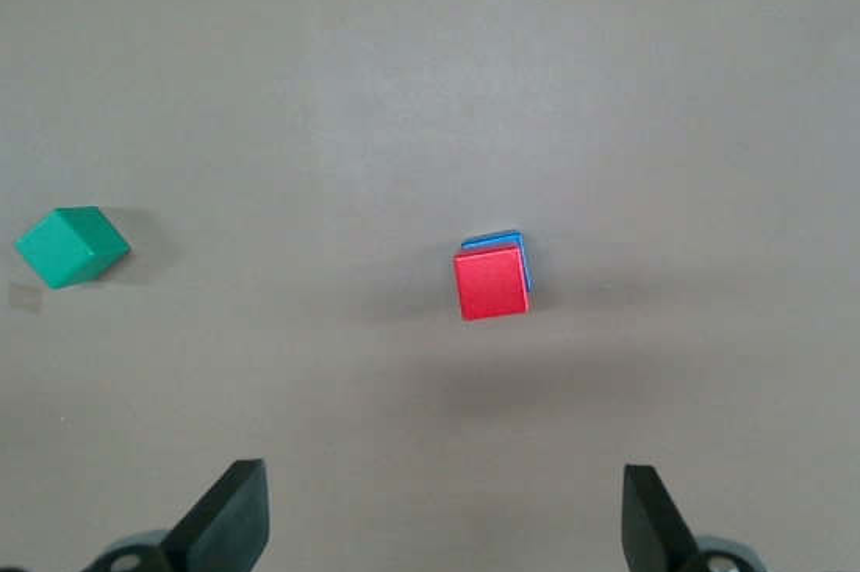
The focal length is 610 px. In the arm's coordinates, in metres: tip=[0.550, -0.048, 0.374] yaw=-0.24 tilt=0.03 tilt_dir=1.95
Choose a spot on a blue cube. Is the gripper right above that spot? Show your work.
Blue cube: at (499, 239)
Spot straight below the gripper: (478, 302)
Error right in the picture ≈ 0.016 m
Error up in the picture ≈ 0.043 m
Picture right, in the arm's axes = (cos(yaw), sin(yaw)) = (cos(-0.24), sin(-0.24)) = (0.971, -0.238)
Picture up, in the arm's axes = (-sin(yaw), cos(yaw)) = (0.238, 0.971)
Move = error right × picture right + error up × picture up = 0.016 × (0.971, -0.238) + 0.043 × (0.238, 0.971) = (0.026, 0.038) m
New position = tip + move = (0.550, -0.048) + (0.026, 0.038) = (0.576, -0.010) m
Length of the move = √(0.026² + 0.038²) = 0.046 m
Lined up (within 0.02 m)? 0.046 ≥ 0.02, so no
